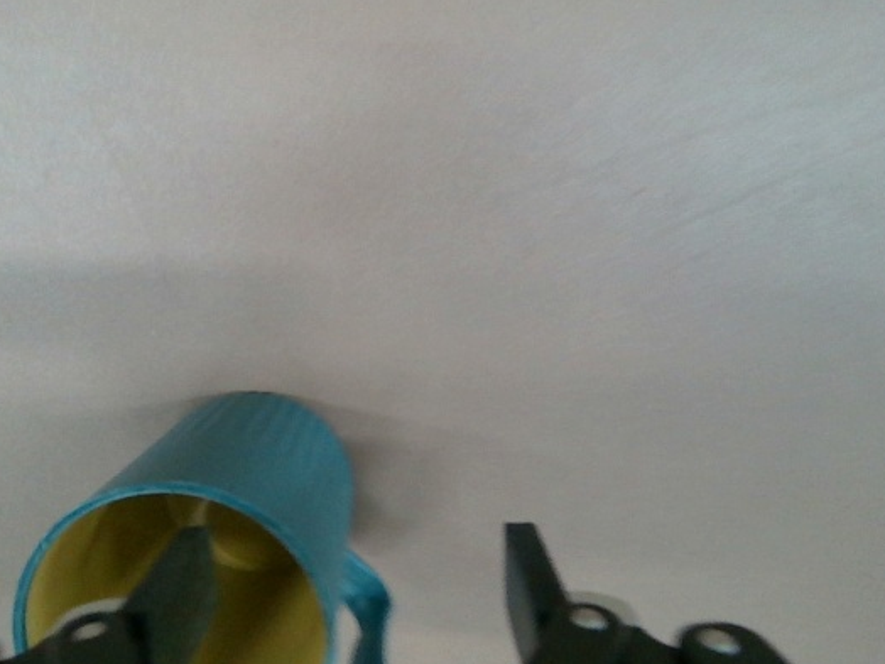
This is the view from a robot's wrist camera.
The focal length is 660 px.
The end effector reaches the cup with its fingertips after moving 33mm left, 10mm up and 32mm forward.
